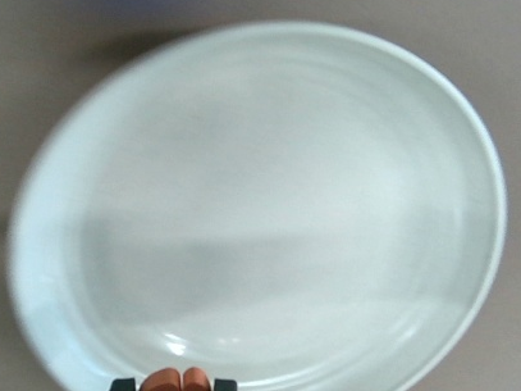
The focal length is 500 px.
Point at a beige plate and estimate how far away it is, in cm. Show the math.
Position in the image: (309, 214)
Edges: (22, 186), (498, 263)
Apparent size = sqrt((498 - 22)^2 + (263 - 186)^2) = 482 px
True size ≈ 19.0 cm
Distance from the camera = focal length * true size / apparent size = 500 * 19.0 / 482 = 19.7 cm
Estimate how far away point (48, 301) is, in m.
0.201
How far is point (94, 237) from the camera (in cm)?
20.3
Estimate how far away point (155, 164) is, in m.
0.192
